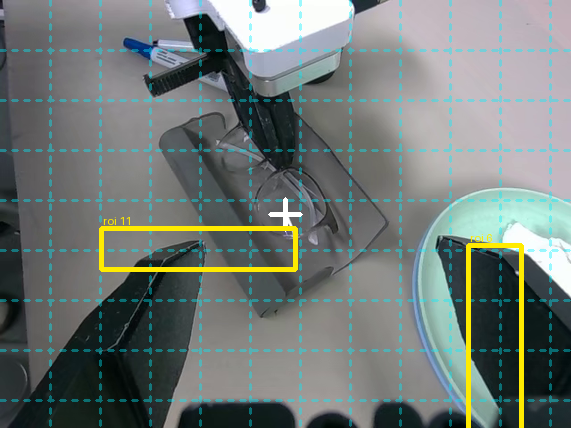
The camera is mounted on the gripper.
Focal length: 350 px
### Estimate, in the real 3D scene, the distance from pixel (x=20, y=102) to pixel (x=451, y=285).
Around 0.323 m.

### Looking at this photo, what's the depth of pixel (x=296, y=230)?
Maybe 0.252 m.

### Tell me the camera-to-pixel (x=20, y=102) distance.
I'd estimate 0.272 m.

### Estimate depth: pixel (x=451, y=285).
Maybe 0.097 m.

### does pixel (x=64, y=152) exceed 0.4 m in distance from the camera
no

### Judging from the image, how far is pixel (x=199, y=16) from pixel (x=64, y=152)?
I'd say 0.157 m.

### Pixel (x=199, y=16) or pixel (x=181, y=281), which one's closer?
Going with pixel (x=181, y=281).

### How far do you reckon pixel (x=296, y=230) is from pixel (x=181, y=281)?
Roughly 0.170 m in a straight line.

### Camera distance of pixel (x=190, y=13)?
It's roughly 0.161 m from the lens.

